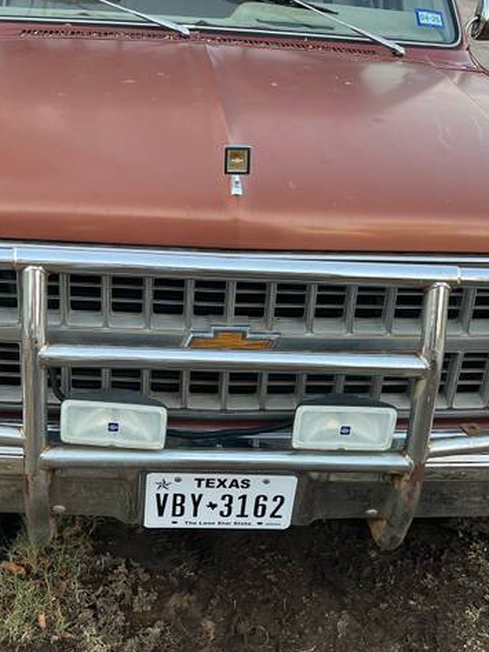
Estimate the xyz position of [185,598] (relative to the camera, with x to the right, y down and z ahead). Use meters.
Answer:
(-0.19, 0.87, 2.96)

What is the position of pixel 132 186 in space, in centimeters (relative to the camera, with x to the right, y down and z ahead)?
(-26, -32, 218)

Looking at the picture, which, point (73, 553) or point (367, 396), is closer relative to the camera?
point (367, 396)

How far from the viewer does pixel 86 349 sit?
2109 millimetres

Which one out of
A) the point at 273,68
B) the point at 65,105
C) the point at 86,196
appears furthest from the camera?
the point at 273,68

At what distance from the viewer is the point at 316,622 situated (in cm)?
292

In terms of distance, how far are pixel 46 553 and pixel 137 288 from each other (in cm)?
129

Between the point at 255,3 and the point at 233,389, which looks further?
the point at 255,3

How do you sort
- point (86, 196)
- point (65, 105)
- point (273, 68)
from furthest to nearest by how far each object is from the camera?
point (273, 68) → point (65, 105) → point (86, 196)

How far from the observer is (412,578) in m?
3.15

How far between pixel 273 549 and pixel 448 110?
61.4 inches

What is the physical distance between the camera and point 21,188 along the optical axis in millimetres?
2137

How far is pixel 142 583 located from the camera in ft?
9.88

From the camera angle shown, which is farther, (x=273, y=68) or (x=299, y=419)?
(x=273, y=68)

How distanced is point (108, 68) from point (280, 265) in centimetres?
113

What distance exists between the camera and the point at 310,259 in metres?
2.17

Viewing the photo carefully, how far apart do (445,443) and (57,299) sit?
1.03m

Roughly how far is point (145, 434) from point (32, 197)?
61cm

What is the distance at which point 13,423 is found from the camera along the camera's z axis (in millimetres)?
2287

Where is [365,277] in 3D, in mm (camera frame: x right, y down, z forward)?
(277, -110, 2160)

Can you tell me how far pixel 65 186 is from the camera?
7.07 feet

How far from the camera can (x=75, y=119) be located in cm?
246

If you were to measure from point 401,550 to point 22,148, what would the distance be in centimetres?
192
